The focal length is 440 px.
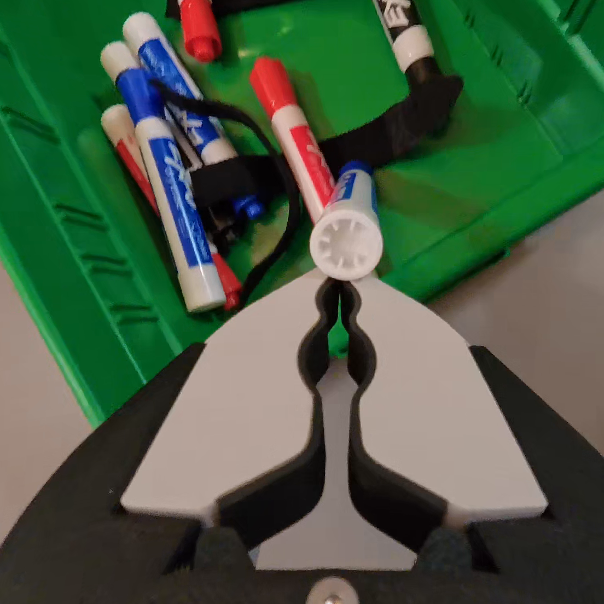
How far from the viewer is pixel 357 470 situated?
0.071m

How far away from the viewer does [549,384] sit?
0.652 ft

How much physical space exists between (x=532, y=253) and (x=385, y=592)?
19.1 cm

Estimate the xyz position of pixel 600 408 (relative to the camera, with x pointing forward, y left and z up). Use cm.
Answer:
(19.2, -14.1, -5.0)

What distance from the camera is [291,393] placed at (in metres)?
0.084

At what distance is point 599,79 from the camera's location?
149 millimetres

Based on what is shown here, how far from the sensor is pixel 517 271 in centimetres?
20.3

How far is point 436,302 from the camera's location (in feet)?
0.702

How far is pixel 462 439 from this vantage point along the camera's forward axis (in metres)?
0.072

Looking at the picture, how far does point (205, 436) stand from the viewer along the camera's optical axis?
0.251 ft

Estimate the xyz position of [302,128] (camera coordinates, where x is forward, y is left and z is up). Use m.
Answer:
(0.210, -0.002, 0.082)

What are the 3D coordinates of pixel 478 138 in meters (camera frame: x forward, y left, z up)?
(0.207, -0.087, 0.079)

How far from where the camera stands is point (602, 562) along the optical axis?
5.4 centimetres
